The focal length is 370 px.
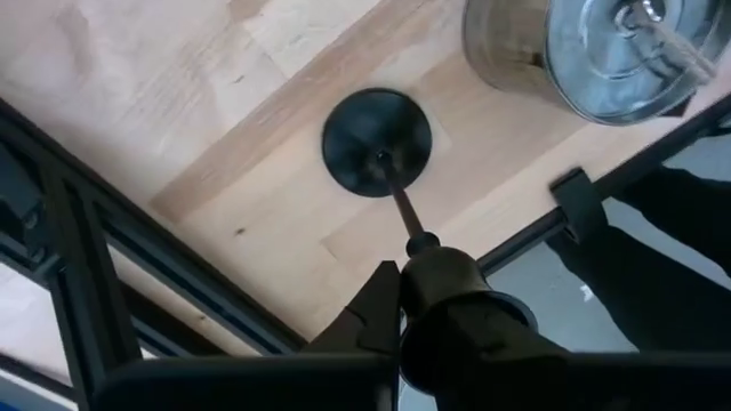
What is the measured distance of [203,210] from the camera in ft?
0.78

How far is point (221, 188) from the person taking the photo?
233 millimetres

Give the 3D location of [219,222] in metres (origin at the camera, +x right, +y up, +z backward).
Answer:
(-0.098, -0.008, -0.243)

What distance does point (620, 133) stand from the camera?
238mm

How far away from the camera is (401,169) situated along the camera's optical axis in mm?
234

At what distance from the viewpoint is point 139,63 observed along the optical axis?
0.20 metres

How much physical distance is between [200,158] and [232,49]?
67 mm

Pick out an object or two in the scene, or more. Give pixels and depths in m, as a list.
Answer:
- matte black goblet-shaped holder [372,139]: 0.224 m

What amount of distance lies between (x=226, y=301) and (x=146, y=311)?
5.8cm

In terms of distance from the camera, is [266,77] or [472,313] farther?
[266,77]

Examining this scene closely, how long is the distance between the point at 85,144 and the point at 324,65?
0.15 m

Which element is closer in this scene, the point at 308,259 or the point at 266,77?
the point at 266,77

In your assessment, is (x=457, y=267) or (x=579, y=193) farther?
(x=579, y=193)

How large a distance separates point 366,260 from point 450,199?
0.244ft

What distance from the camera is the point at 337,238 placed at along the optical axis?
257 mm

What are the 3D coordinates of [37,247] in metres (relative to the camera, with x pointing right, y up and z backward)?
(-0.166, -0.019, -0.183)

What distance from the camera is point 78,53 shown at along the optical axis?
0.626 ft

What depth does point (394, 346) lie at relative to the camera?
2.44 inches
